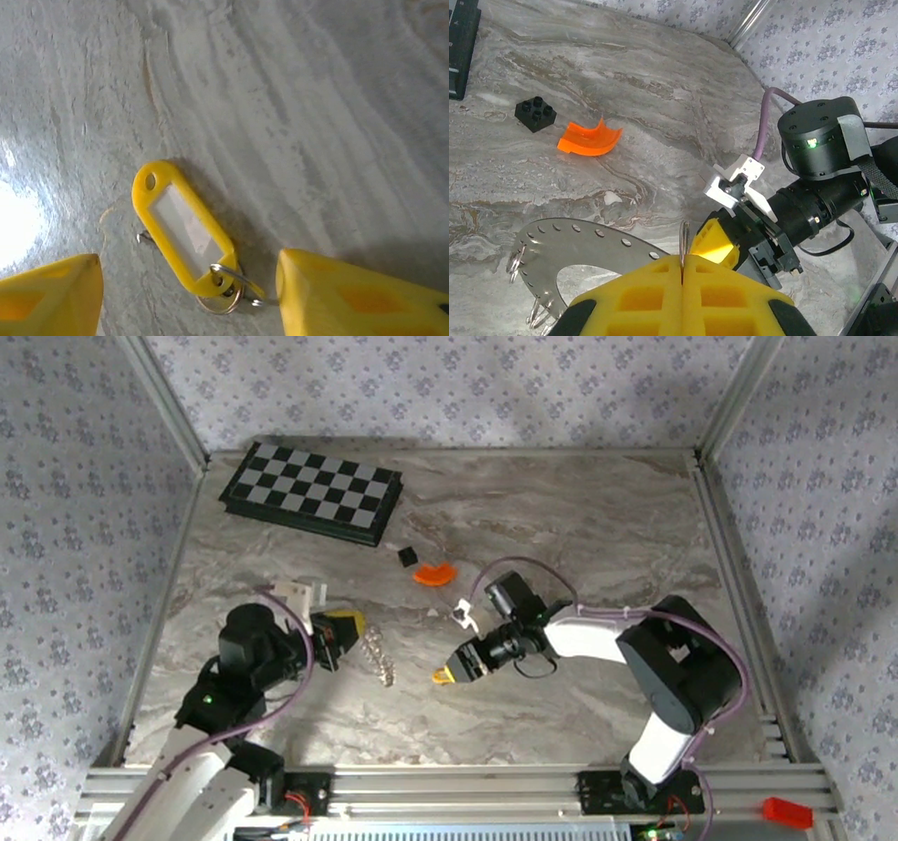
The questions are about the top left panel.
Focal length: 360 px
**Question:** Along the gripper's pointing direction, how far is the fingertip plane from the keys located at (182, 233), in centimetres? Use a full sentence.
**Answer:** The axial distance from the jaws to the keys located at (182, 233) is 2.1 cm.

